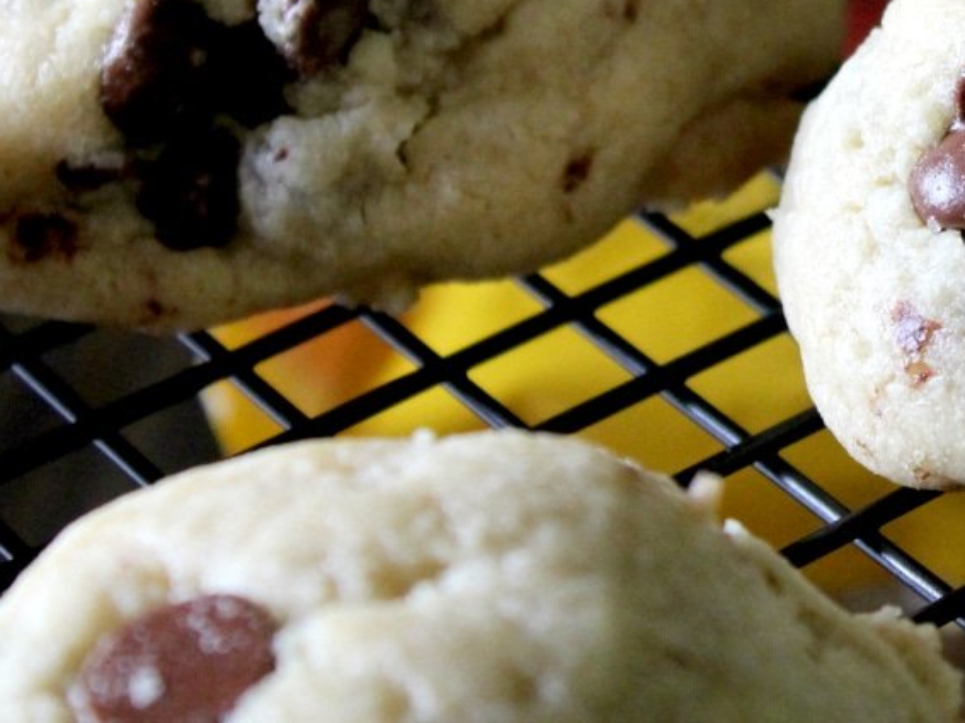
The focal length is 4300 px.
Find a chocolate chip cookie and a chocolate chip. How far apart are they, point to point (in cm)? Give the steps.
Chocolate chip cookie: pixel (336, 9), depth ≈ 25.2 cm
Chocolate chip: pixel (184, 68), depth ≈ 25.0 cm
Gap across the image ≈ 0.9 cm
Depth gap = 25.2 - 25.0 = 0.2 cm
Distance = √(gap across the image² + depth gap²) = √(0.9² + 0.2²) = 0.9 cm
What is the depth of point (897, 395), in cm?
23.7
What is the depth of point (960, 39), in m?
0.24
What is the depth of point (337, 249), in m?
0.25
